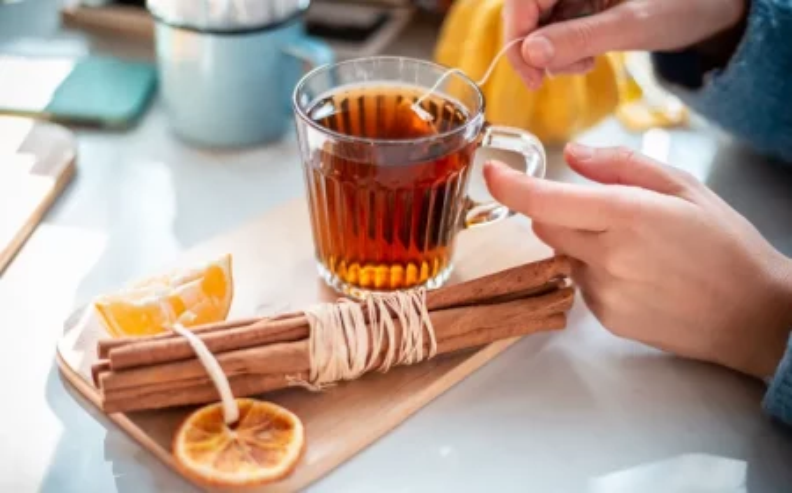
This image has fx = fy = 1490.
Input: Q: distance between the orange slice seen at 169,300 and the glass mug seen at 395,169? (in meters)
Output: Around 0.104 m, point to point.
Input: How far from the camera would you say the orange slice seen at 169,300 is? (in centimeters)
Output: Roughly 58.9 cm.
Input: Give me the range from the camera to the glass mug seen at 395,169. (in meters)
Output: I'd say 0.602 m.
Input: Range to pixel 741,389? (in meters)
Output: Roughly 0.604 m from the viewpoint.
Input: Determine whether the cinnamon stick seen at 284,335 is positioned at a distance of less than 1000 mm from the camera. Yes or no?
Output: Yes
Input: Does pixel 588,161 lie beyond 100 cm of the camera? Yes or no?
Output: No
